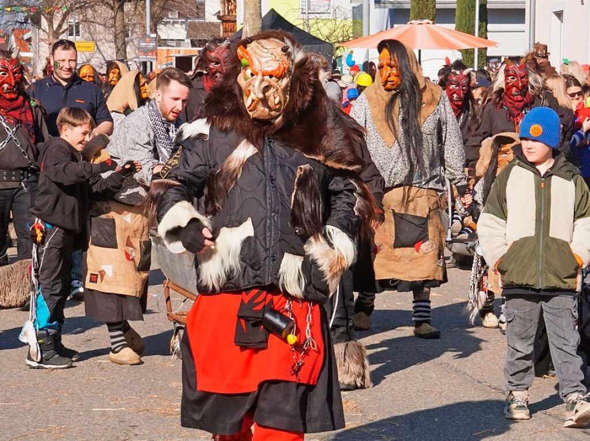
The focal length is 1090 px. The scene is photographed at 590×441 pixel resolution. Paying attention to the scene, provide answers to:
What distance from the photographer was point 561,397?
19.6ft

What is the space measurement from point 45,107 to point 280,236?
651cm

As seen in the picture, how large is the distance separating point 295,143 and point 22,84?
484cm

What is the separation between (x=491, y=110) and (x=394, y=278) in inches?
120

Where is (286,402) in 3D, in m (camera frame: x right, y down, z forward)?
(-0.03, 0.68, 4.04)

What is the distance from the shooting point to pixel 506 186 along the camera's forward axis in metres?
6.00

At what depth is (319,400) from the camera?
412cm

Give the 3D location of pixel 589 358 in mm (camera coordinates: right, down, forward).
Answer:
(1733, 817, 6414)

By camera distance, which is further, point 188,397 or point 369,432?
point 369,432

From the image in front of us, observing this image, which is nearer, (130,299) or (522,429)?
(522,429)

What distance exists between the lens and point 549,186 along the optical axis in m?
5.89

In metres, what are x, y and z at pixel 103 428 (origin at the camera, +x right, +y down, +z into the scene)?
(-1.01, 1.10, 5.77)

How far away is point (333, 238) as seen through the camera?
4203 millimetres

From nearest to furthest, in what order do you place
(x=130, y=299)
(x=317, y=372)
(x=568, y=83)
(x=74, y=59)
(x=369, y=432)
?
1. (x=317, y=372)
2. (x=369, y=432)
3. (x=130, y=299)
4. (x=74, y=59)
5. (x=568, y=83)

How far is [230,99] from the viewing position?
4.26 m

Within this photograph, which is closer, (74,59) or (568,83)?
(74,59)

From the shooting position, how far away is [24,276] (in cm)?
937

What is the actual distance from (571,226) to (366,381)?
1.61 meters

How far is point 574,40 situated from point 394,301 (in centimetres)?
1647

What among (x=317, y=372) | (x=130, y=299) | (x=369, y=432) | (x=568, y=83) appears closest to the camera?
(x=317, y=372)

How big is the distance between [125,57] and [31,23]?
12.9 metres

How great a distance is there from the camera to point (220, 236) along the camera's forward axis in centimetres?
417

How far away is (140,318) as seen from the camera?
7391 mm
